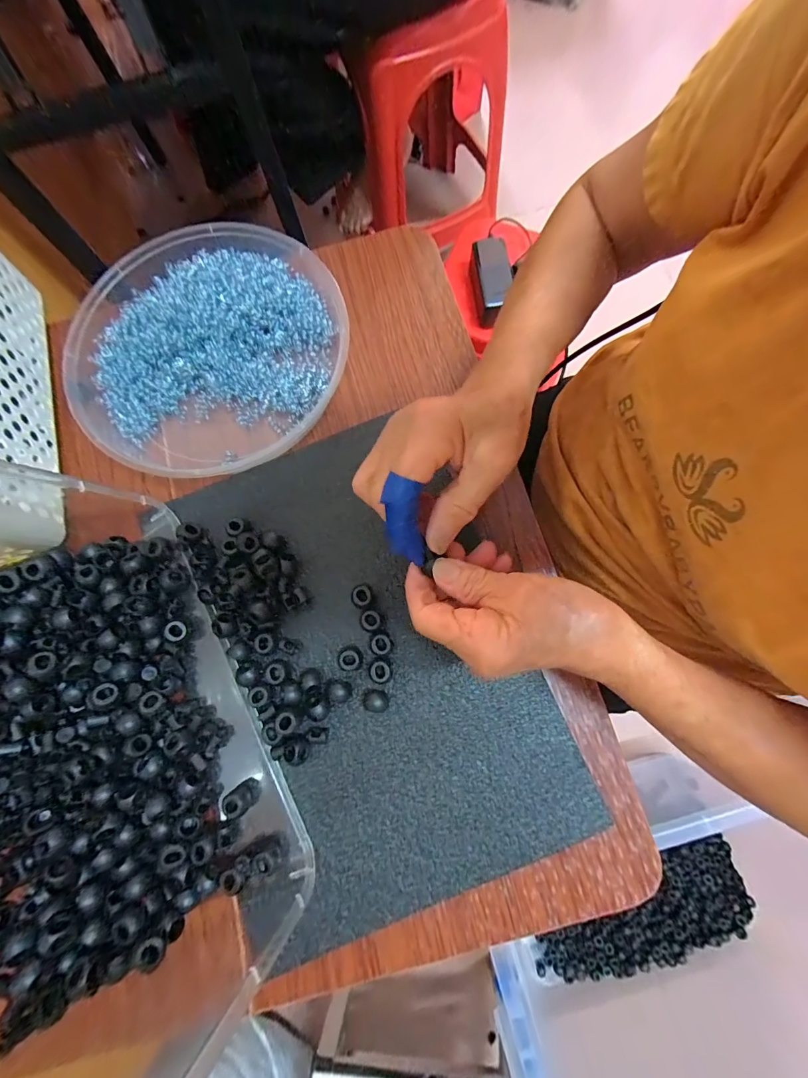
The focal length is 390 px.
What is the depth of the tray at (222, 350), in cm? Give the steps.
Endpoints: (62, 351), (348, 350)
True size ≈ 24.2 cm
Apparent size = √((348 - 62)² + (351 - 350)²) = 286 px
Distance from the camera = focal length × true size / apparent size = 390 × 24.2 / 286 = 33.0 cm
